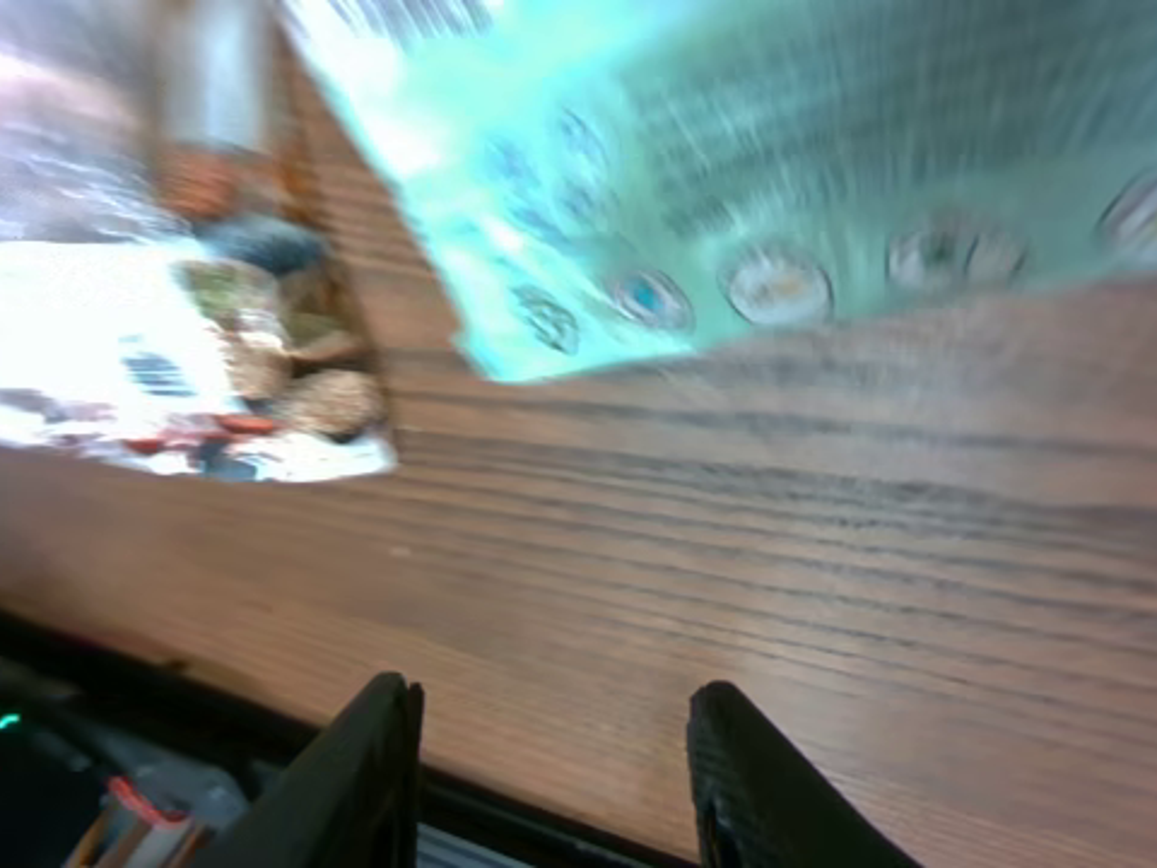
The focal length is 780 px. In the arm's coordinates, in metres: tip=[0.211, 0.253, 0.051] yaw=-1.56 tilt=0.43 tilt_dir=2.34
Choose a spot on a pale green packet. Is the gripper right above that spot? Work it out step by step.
Pale green packet: at (690, 172)
Where the gripper would land: (687, 407)
Offset right in the picture ~ 0.001 m
Offset up in the picture ~ 0.053 m
Picture right, in the arm's axes = (cos(yaw), sin(yaw)) = (cos(-1.56), sin(-1.56)) = (0.011, -1.000)
Picture up, in the arm's axes = (-sin(yaw), cos(yaw)) = (1.000, 0.011)
Move = offset right * picture right + offset up * picture up = 0.001 * (0.011, -1.000) + 0.053 * (1.000, 0.011) = (0.053, 0.000) m
New position = tip + move = (0.211, 0.253) + (0.053, 0.000) = (0.264, 0.253) m
Distance to move = sqrt(0.053**2 + 0.000**2) = 0.053 m
Lined up (within 0.02 m)? 0.053 >= 0.02, so no
